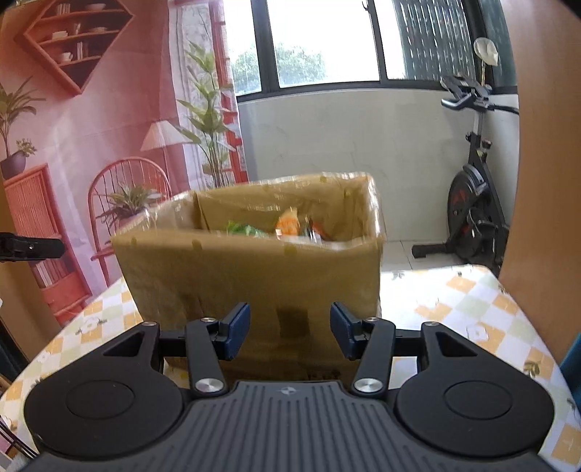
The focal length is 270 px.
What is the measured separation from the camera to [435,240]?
1.657 meters

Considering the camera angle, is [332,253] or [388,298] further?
[388,298]

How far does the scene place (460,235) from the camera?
1275 millimetres

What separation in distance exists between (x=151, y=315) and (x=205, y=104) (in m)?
1.234

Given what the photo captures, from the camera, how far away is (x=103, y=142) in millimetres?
868

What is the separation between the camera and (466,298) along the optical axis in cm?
40.5

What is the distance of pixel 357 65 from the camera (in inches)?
57.17

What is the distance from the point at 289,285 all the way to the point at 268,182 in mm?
224

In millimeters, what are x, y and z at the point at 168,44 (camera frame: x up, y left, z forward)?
(945, 577, 961)

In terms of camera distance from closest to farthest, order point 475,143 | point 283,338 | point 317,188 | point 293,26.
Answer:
point 283,338 < point 317,188 < point 475,143 < point 293,26

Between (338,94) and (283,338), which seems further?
(338,94)

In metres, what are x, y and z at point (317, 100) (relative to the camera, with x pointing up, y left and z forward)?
(0.844, -0.178, 1.479)

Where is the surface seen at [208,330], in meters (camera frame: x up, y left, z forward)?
(-0.032, 0.028, 0.090)

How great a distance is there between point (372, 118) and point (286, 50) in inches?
29.49

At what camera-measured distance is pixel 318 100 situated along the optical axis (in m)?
1.477

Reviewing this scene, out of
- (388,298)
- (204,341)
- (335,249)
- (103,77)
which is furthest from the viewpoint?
(103,77)

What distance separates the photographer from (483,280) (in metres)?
0.440

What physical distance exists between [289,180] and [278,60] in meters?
1.600

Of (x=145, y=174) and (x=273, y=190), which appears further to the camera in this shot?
(x=145, y=174)

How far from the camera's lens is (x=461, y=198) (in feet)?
4.068

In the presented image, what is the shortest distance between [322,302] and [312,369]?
0.301 ft

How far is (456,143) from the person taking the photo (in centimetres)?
137.0

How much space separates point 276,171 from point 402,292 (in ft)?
4.566
